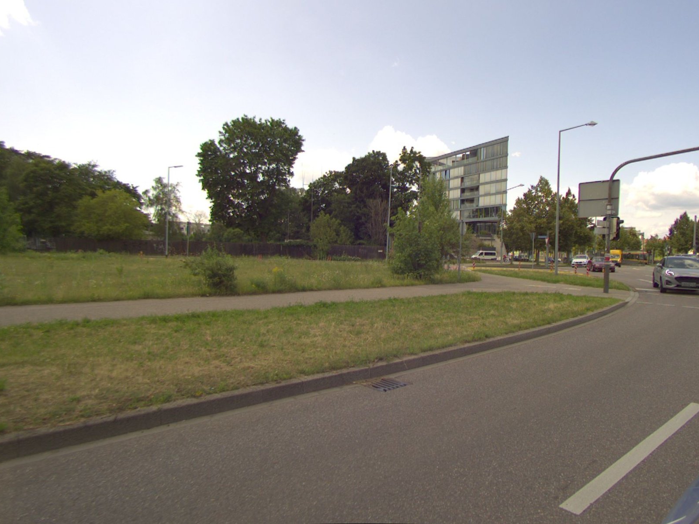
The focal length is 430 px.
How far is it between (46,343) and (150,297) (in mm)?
5116

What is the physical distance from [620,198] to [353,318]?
14.7 metres

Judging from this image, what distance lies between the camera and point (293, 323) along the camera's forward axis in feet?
27.7

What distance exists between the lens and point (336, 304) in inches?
428

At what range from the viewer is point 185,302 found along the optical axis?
10.8 metres

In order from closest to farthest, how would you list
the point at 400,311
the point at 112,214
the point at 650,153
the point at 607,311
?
the point at 400,311
the point at 607,311
the point at 650,153
the point at 112,214

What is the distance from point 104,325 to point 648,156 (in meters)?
19.2

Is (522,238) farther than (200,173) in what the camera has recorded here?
No

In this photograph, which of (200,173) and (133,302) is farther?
(200,173)

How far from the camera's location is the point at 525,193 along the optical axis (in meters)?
66.4

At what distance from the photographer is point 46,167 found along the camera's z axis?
57.4 m

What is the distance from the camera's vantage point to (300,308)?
10070 millimetres

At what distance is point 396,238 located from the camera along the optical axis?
19.1m

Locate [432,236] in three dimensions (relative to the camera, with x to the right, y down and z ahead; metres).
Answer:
(3.79, -1.12, 19.68)

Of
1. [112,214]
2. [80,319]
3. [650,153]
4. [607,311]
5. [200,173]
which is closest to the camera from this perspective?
[80,319]

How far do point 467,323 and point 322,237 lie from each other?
48753 millimetres

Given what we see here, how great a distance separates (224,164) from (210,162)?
594cm

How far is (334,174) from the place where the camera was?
75459 millimetres

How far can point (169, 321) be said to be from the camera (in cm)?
834

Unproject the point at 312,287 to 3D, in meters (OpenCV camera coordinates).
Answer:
(-1.21, 0.82, 14.49)

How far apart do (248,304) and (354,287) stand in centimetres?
539

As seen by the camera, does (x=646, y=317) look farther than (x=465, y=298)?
No

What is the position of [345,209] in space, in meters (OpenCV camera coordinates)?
(-0.53, -7.59, 64.77)
